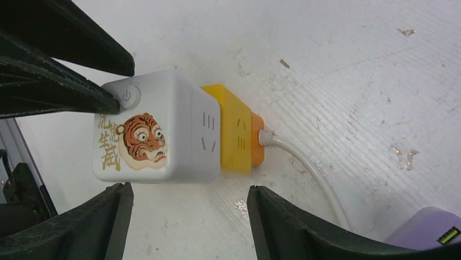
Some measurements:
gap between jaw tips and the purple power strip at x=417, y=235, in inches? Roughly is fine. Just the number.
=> 6
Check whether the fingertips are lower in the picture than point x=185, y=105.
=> yes
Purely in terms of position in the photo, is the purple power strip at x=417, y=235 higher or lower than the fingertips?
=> lower
